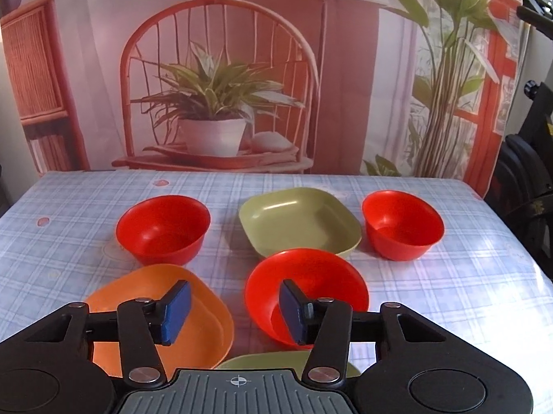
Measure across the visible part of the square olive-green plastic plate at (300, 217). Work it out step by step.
Real size ≈ 15.7 cm
Edge pixels: (240, 222), (358, 222)
Apparent size = 358 - 240 = 118 px
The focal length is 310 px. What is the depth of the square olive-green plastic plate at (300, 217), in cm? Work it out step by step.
Distance from the camera = focal length · real size / apparent size = 310 · 15.7 / 118 = 41.2 cm
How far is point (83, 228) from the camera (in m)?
0.447
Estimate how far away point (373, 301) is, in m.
0.314
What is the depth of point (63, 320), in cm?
7.8
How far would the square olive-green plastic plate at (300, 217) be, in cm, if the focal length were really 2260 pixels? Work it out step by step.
Distance from the camera = focal length · real size / apparent size = 2260 · 15.7 / 118 = 300.7 cm
